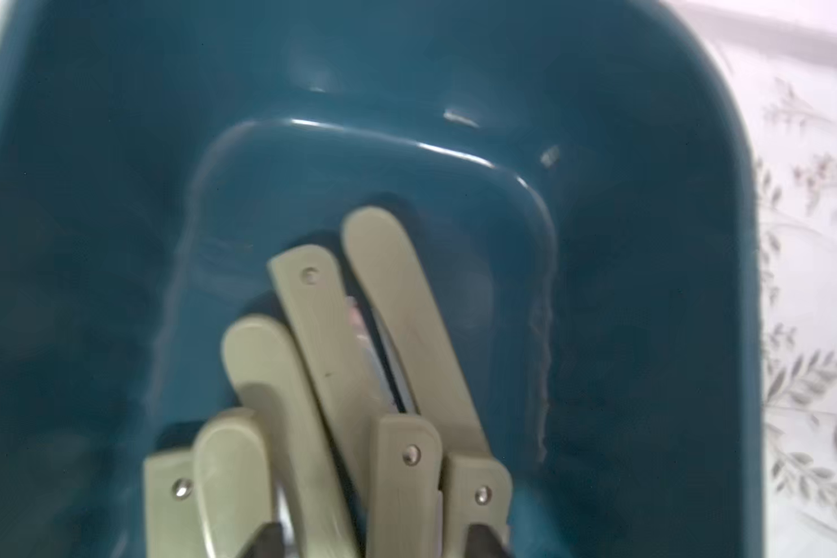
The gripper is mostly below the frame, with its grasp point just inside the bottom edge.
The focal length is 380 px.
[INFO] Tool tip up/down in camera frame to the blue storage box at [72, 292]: up
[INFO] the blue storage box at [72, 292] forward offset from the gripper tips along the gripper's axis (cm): 2
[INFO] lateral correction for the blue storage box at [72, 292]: left
